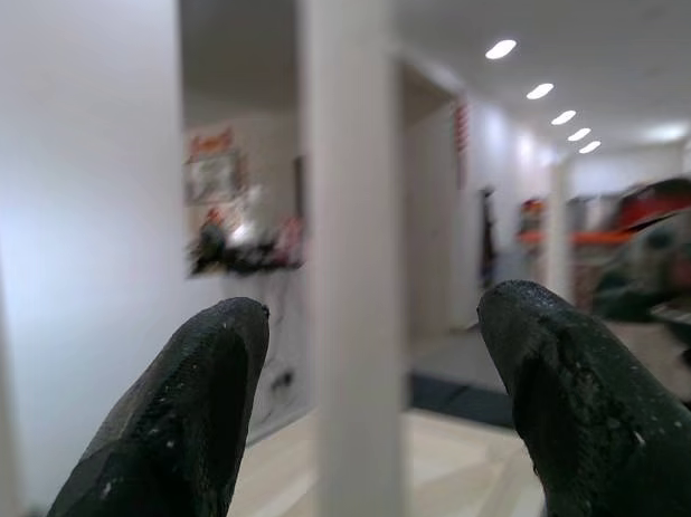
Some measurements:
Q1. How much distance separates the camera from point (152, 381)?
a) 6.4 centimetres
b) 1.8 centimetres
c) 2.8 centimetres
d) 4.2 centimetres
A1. a) 6.4 centimetres

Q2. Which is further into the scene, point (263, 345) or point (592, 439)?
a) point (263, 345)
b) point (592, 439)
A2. a) point (263, 345)

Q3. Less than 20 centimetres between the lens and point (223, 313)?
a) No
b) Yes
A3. b) Yes

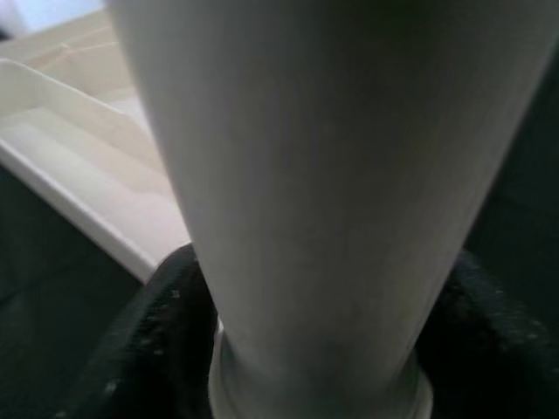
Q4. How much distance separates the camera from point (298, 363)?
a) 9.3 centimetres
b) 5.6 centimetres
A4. b) 5.6 centimetres

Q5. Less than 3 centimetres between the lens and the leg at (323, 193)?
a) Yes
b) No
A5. b) No

